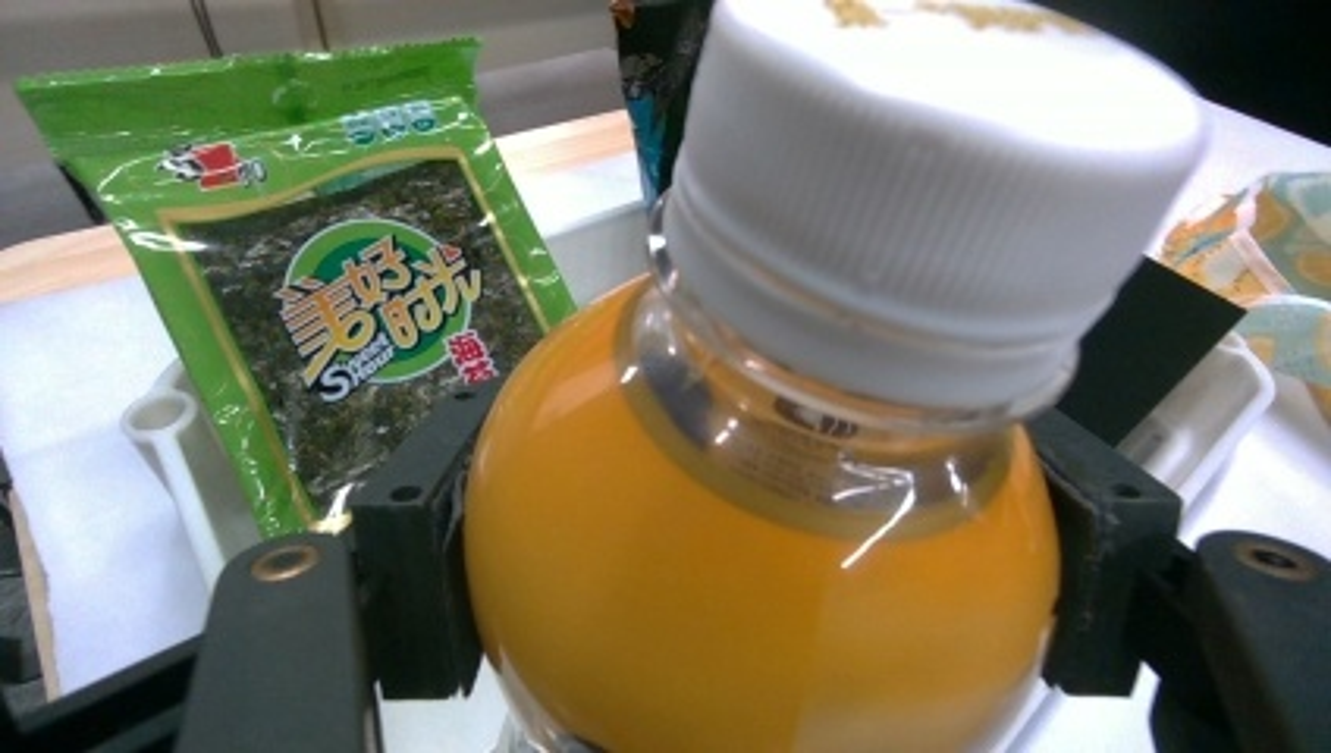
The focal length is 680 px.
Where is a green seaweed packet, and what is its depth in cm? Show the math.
Position in the image: (293, 177)
Edges: (161, 310), (487, 129)
Size in pixels = √((487 − 161)² + (310 − 129)²) = 373 px
Actual size ≈ 10.7 cm
Distance = focal length × actual size ÷ size in pixels = 680 × 10.7 ÷ 373 = 19.5 cm
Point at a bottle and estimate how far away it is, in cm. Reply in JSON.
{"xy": [761, 528], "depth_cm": 5.9}
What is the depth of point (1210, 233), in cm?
32.8
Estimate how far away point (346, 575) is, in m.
0.063
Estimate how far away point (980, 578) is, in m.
0.061
